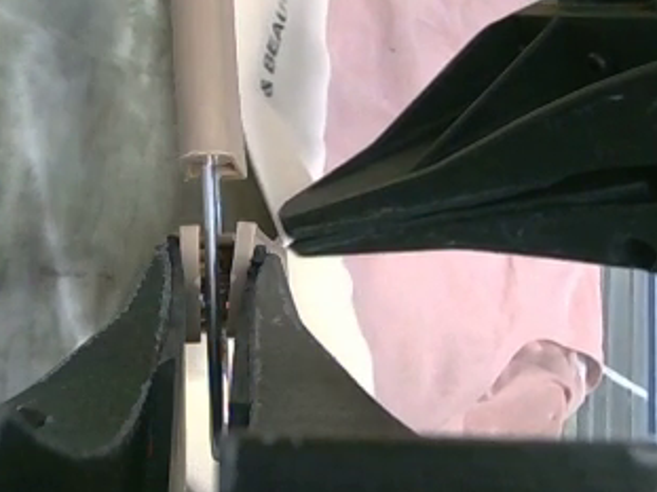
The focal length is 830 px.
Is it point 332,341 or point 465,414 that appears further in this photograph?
point 465,414

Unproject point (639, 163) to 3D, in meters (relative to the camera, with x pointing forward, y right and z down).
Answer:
(0.156, 0.057, -0.015)

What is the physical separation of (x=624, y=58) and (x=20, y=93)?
5.73 inches

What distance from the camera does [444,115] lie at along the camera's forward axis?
208 millimetres

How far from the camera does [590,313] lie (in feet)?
1.363

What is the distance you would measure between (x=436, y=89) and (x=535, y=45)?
2.8 cm

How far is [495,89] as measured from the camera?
7.47 inches

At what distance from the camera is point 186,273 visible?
0.129 meters

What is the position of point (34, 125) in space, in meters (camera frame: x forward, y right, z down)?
(0.210, -0.077, -0.031)

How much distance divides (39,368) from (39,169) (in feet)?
0.166

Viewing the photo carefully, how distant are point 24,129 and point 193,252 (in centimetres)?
9.6

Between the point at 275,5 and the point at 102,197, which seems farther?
the point at 275,5

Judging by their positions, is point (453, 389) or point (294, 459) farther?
point (453, 389)

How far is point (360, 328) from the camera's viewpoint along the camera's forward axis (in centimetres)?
29.0

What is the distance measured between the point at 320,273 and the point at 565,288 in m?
0.172

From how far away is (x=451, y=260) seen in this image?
0.339 metres

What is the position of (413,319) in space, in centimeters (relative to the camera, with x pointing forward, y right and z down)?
(31.2, 3.1, 2.7)

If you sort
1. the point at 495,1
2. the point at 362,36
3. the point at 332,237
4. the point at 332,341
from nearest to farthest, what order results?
the point at 332,237 < the point at 332,341 < the point at 362,36 < the point at 495,1

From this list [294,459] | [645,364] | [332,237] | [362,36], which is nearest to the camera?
[294,459]

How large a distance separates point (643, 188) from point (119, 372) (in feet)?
0.366

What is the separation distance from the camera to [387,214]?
0.187 meters

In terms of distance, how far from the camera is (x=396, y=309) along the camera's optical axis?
30.6 cm

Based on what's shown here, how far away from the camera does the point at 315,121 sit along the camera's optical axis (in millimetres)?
285
